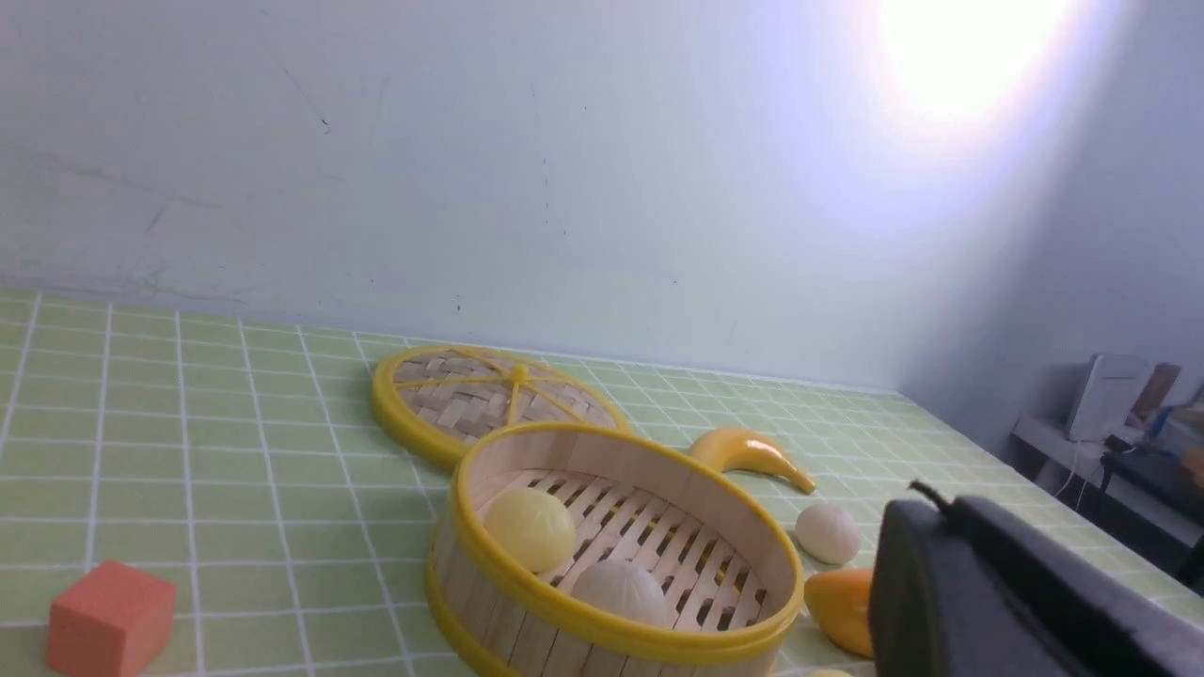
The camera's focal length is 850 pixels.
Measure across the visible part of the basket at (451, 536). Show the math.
Physical size ≈ 22.5 cm
Edges: (431, 550), (795, 550)
Apparent size = 795 − 431 = 364 px
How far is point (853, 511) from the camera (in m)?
0.786
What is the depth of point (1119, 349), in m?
1.420
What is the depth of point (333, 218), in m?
0.744
